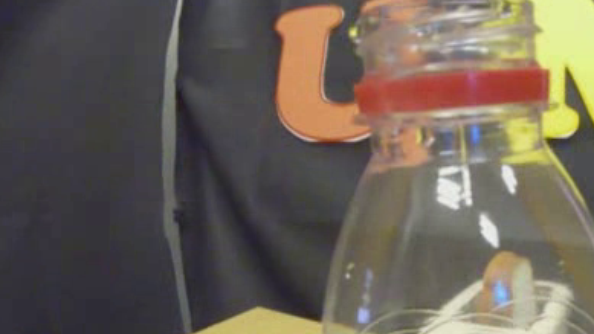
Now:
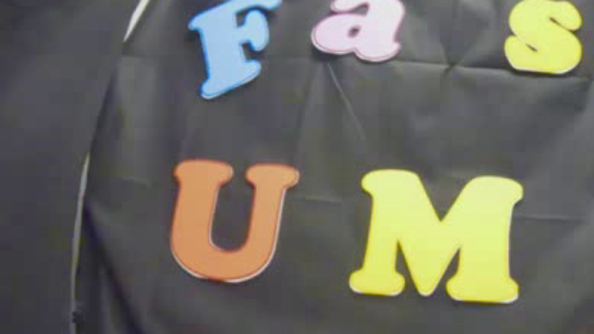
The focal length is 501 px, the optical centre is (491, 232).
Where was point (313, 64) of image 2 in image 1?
out of view
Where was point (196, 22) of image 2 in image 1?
out of view
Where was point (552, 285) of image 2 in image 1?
out of view
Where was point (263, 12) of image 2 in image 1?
out of view
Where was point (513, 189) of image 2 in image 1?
out of view
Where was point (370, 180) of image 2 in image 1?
out of view
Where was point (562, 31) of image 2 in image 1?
out of view
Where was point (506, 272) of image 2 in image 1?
out of view
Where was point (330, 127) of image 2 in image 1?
out of view
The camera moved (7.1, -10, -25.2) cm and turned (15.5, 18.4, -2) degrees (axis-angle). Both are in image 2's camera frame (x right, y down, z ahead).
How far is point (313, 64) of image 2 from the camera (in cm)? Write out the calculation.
In image 1: out of view, so can't triangulate
Depth by eye ≈ 114.1 cm
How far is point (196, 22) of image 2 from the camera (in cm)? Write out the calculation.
In image 1: out of view, so can't triangulate
Depth by eye ≈ 119.1 cm
